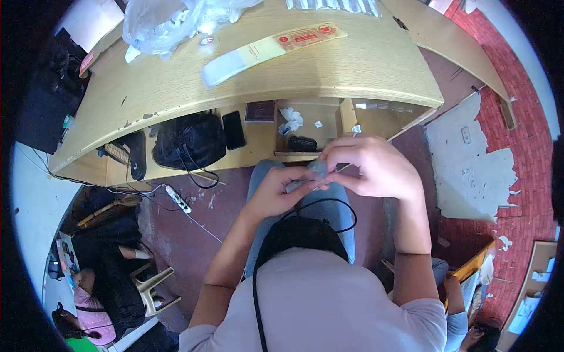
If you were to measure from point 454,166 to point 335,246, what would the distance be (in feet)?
4.52

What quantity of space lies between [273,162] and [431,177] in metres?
1.54

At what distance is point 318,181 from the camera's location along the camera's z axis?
0.30 m

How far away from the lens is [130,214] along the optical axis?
110.6 centimetres

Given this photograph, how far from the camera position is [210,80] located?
0.23 meters

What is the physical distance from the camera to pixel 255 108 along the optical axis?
73.8 centimetres

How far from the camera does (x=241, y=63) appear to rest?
0.23m

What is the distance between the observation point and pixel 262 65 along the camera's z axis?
24.1 cm

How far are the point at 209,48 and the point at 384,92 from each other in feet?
1.08

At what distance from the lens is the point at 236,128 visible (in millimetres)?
722

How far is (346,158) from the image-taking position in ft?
0.75

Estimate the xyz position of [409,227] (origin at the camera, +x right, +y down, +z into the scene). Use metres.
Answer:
(0.201, 0.080, 0.246)

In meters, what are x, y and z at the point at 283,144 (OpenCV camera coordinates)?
(-0.027, -0.141, 0.704)

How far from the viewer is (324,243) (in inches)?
16.62

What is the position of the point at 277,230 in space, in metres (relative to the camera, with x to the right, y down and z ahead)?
(-0.030, 0.123, 0.426)

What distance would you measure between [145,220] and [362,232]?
5.786 feet

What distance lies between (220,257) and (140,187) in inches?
53.10
